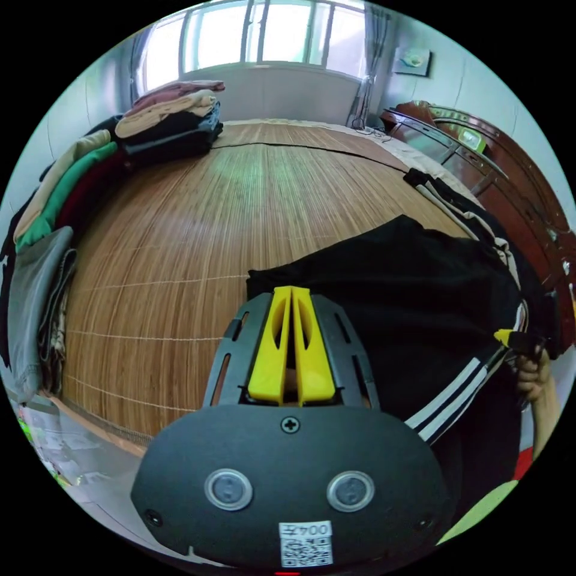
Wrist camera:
[request] What's the camera depth reading for the spot at pixel (305,360)?
[reply] 2.9in
[request] What is the distance between the spot at pixel (175,296) and the spot at pixel (305,360), measured point to point?
[reply] 7.3in
[request] I want to know how far the spot at pixel (238,216) is from the camera.
[reply] 10.2in
[request] What is the distance between the camera and the spot at pixel (175,296)?
[reply] 7.1in
